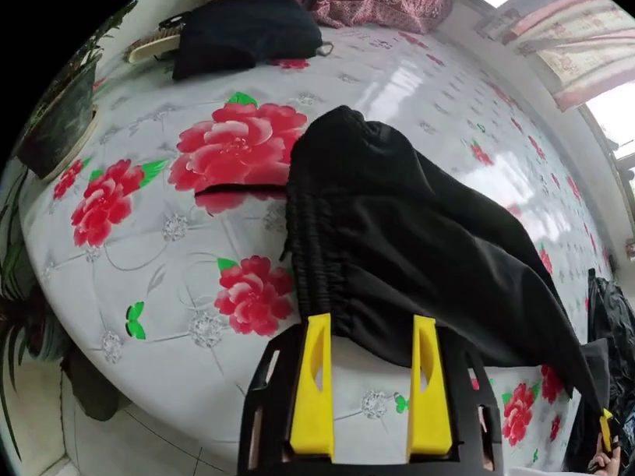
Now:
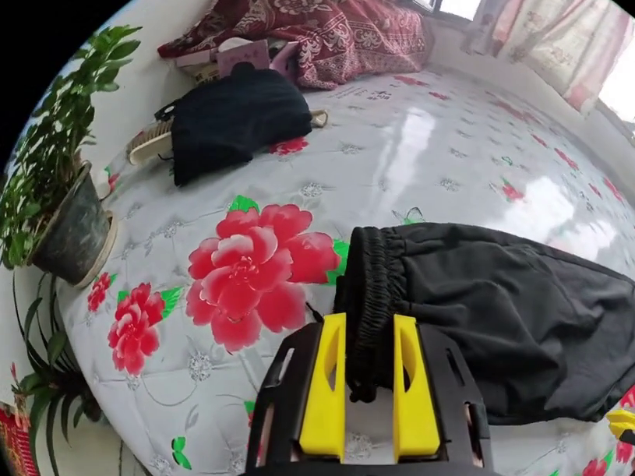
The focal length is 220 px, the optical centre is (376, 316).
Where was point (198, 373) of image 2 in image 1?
[171, 234]
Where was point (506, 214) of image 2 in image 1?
[472, 169]
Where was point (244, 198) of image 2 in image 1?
[243, 94]
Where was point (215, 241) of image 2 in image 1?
[210, 123]
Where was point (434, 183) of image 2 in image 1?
[414, 122]
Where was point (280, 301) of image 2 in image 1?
[268, 175]
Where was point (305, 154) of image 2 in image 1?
[305, 72]
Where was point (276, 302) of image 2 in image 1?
[265, 176]
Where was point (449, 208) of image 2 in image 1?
[423, 144]
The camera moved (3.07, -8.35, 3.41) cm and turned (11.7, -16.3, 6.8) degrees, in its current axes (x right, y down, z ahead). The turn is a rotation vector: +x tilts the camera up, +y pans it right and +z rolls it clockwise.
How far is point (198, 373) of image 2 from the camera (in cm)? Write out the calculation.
Same point in image 1: (171, 234)
Lens distortion: too large to triangulate
Depth by eye ≈ 18.4 cm
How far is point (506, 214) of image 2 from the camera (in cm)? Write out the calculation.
Same point in image 1: (472, 169)
Lens distortion: too large to triangulate
Depth by eye ≈ 32.5 cm
